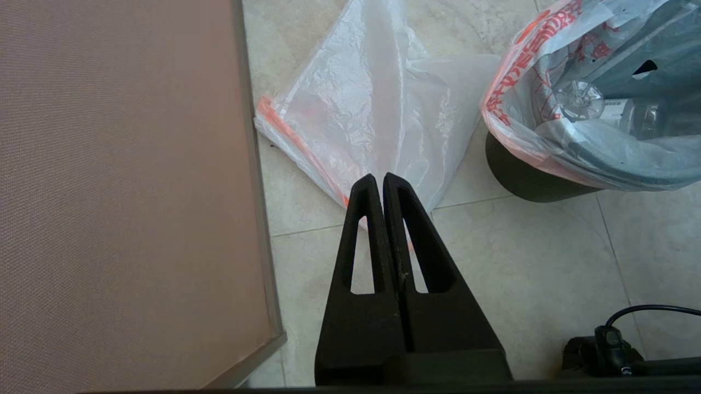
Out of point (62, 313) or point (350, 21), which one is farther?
point (350, 21)

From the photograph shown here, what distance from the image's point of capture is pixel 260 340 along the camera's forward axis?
0.531 m

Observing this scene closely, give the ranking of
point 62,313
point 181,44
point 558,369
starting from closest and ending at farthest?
point 62,313 → point 181,44 → point 558,369

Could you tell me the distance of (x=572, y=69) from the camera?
47.8 cm

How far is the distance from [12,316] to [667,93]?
72.1 cm

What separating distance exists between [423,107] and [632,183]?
36.4 centimetres

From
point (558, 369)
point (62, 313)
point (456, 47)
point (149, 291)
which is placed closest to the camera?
point (62, 313)

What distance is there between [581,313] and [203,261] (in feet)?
2.065

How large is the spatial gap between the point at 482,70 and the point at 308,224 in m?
0.453

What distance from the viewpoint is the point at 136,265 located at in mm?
311

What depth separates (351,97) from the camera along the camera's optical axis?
659 millimetres

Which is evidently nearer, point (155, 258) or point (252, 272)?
point (155, 258)

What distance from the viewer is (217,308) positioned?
0.425 m

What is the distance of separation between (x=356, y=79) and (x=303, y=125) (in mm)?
133

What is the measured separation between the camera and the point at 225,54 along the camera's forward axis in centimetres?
63.0

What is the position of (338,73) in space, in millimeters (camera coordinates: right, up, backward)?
(-18, 242, -656)

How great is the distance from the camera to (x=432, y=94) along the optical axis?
26.18 inches

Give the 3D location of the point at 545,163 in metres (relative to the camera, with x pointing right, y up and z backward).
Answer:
(0.241, 0.048, -0.424)

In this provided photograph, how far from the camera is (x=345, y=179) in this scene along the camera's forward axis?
66.1cm

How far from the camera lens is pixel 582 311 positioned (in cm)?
61.3

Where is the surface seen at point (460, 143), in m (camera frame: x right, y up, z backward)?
(0.209, 0.112, -0.657)

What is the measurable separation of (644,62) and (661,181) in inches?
7.75
